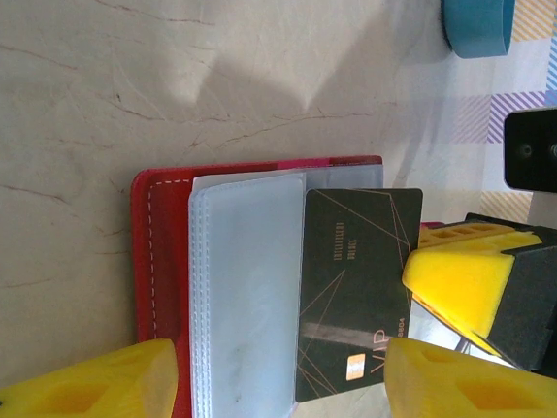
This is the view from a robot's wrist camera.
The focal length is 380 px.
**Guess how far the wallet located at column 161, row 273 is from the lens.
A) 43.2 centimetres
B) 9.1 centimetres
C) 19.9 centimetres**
B

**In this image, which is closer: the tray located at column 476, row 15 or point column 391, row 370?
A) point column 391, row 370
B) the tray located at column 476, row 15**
A

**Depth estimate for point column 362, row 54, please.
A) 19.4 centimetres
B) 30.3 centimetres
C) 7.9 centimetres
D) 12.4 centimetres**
A

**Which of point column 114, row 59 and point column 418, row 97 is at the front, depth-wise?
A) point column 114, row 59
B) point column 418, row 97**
A

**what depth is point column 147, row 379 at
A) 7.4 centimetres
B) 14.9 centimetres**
A

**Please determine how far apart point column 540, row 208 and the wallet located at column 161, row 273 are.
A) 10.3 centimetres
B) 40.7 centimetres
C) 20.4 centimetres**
C

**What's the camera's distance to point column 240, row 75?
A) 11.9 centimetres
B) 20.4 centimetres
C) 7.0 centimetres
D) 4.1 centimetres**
A

